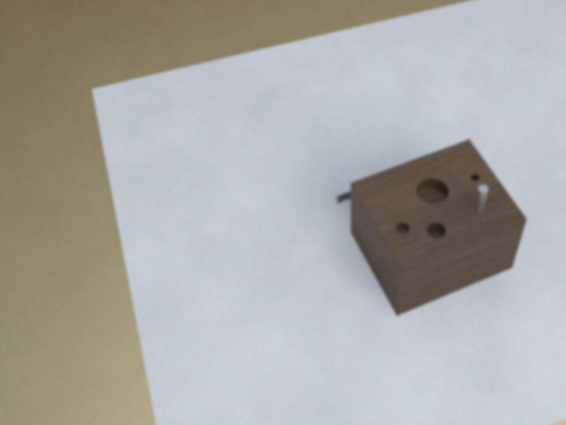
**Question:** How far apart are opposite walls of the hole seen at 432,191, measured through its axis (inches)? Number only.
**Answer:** 0.8

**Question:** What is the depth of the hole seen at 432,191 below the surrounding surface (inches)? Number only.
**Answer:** 0.4

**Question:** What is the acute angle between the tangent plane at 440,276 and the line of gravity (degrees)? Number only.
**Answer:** 0

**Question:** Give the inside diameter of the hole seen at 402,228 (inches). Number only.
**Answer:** 0.3

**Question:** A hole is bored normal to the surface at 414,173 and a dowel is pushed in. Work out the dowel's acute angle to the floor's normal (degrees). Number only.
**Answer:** 1

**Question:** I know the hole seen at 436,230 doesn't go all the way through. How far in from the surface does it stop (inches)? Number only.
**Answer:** 0.4

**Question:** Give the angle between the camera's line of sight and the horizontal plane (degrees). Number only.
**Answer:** 55

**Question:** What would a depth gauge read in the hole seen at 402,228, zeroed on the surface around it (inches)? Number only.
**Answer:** 0.3

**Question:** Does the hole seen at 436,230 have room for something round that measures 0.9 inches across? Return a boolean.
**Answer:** False

